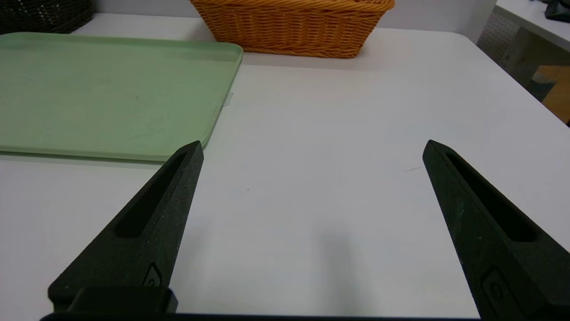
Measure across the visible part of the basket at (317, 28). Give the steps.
Physical size ≈ 24.0 cm
Opposite edges: (209, 28), (373, 28)
Size in pixels = 373 - 209 = 164 px
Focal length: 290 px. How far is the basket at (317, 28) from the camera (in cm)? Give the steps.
Depth = focal length * physical size / size in pixels = 290 * 24.0 / 164 = 42.4 cm
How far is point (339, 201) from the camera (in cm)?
23.9
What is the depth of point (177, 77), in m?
0.382
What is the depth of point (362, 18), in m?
0.384
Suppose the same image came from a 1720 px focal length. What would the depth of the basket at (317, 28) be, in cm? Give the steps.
Depth = focal length * physical size / size in pixels = 1720 * 24.0 / 164 = 251.7 cm
